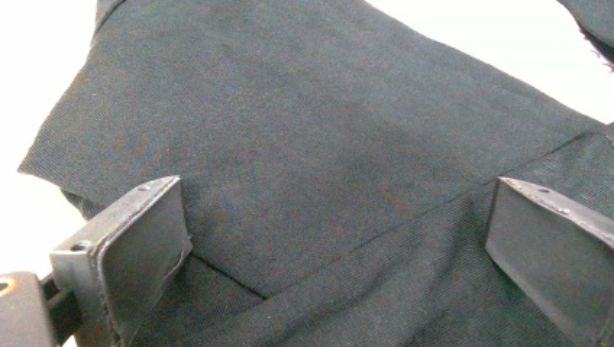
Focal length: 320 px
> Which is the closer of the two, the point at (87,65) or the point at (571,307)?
The point at (571,307)
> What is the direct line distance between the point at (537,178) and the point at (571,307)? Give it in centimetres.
4.8 cm
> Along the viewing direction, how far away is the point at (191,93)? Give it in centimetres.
10.8 cm
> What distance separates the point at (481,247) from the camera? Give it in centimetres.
8.9 cm
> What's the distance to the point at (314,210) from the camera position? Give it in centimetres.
9.4 cm
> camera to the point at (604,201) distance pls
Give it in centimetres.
9.1 cm
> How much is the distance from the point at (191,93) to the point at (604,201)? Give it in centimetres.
13.3 cm
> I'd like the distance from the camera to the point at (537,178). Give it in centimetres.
9.7 cm
